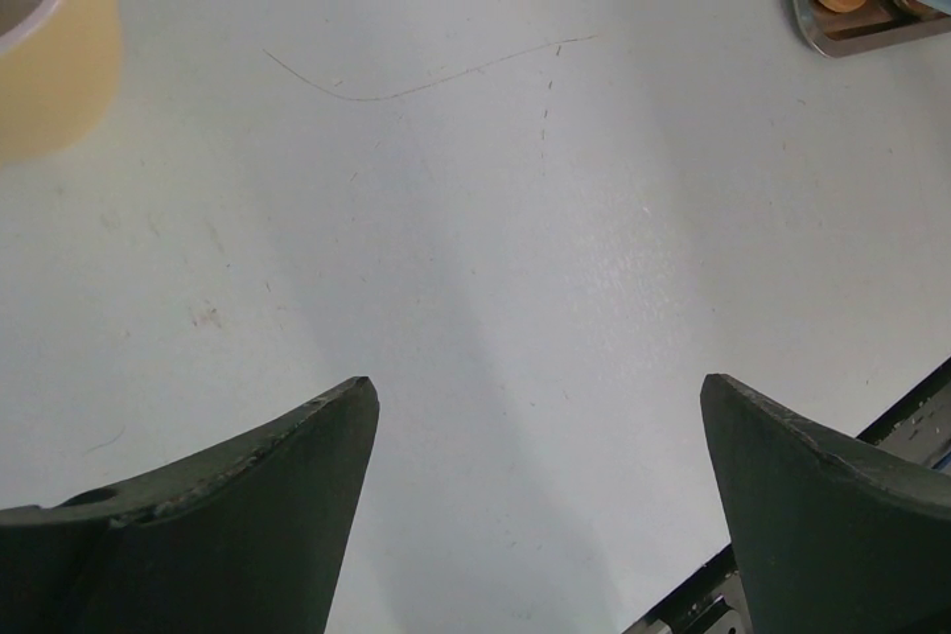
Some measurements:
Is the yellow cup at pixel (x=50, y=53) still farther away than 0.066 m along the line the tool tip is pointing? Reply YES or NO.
NO.

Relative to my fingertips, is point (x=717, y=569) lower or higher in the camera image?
Lower.

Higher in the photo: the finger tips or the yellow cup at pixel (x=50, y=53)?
The yellow cup at pixel (x=50, y=53).

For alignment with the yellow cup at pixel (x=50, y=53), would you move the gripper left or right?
left

